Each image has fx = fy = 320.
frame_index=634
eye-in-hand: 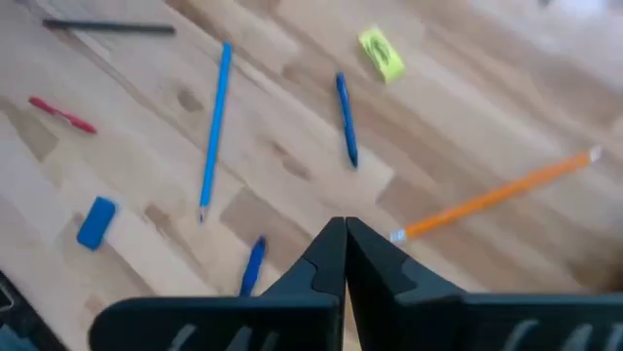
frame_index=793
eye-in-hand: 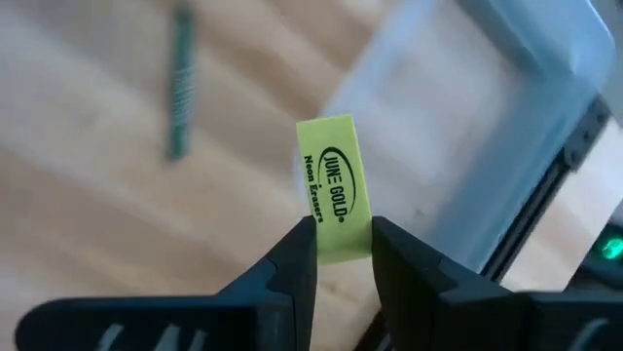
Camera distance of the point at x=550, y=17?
The z-distance from the camera to the point at x=550, y=17 is 0.233 metres.
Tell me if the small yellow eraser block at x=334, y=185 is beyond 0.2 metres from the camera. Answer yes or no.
no
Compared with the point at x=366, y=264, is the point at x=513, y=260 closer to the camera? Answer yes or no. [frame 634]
no
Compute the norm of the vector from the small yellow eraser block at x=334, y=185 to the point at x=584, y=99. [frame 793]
As the crow flies, the small yellow eraser block at x=334, y=185 to the point at x=584, y=99 is 0.264 metres.
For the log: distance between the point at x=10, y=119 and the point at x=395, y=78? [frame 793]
Straight-line distance, the point at x=10, y=119 to the point at x=395, y=78: 0.225 metres.
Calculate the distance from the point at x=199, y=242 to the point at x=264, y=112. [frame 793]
The vector from the point at x=199, y=242 to the point at x=264, y=112 has a length of 0.092 metres.
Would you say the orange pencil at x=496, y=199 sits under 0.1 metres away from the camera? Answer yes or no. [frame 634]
no
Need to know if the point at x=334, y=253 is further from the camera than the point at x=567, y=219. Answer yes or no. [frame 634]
no
